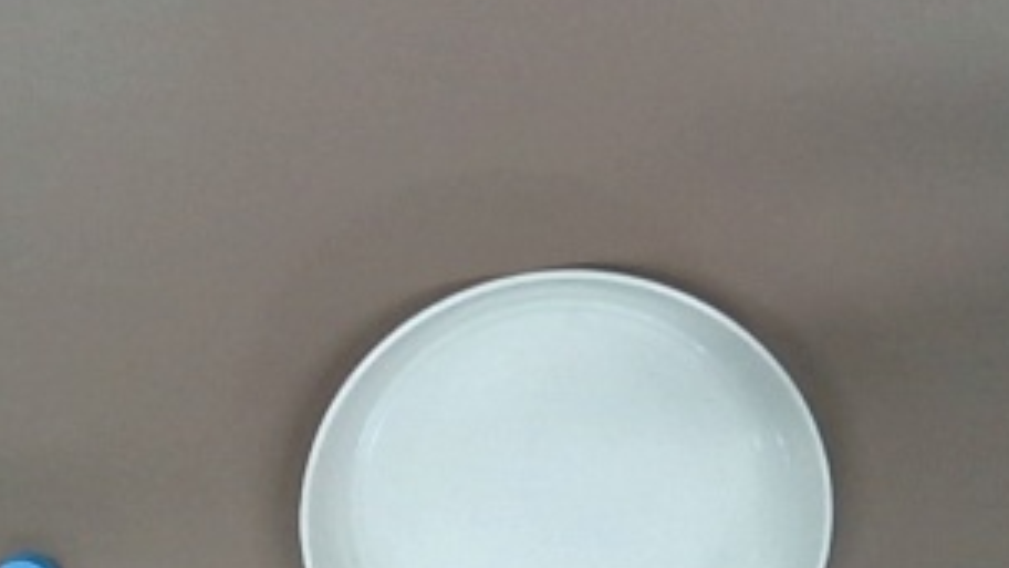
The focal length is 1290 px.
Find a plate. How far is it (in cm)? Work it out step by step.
Position in the image: (572, 479)
Edges: (303, 514), (831, 514)
Span in the image = 831 - 303 = 528 px
Real span ~ 19.7 cm
Depth = focal length * real span / span in the image = 1290 * 19.7 / 528 = 48.1 cm
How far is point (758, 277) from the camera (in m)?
0.480
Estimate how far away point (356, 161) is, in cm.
46.8
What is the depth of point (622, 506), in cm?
49.9
